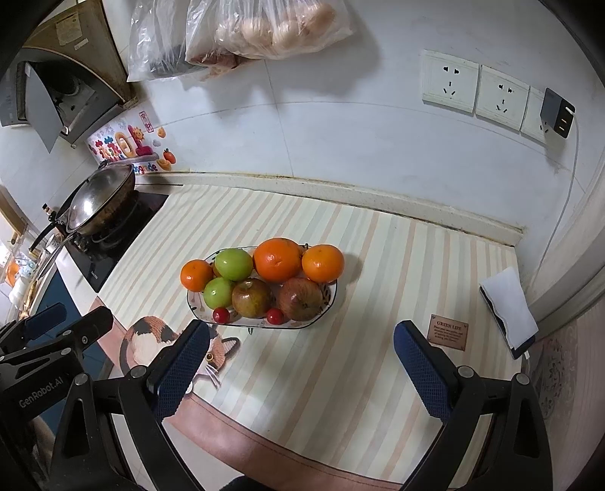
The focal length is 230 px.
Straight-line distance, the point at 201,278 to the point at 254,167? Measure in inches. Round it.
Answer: 13 inches.
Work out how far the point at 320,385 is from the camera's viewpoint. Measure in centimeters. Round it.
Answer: 31 centimeters.
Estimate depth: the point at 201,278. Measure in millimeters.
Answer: 383 millimeters.
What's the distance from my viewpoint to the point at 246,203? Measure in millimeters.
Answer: 575 millimeters.
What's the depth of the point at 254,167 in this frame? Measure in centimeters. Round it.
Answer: 55 centimeters.
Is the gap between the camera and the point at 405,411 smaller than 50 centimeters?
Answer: Yes.
